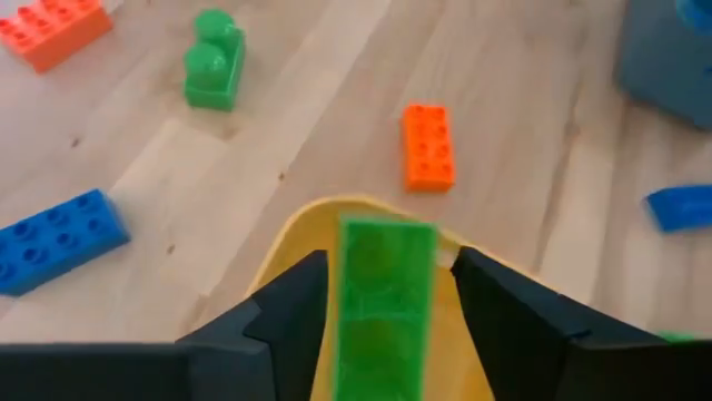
**In which direction, leftward or rightward from the camera, would a sideways sweep of the orange block at column 426, row 127 bring it into contact with the green block at column 214, row 60?**
Leftward.

**Would choosing the orange block at column 426, row 127 be an error if the request was for whichever of the orange block at column 426, row 127 and the green block at column 214, row 60 is further left in the image?**
Yes.

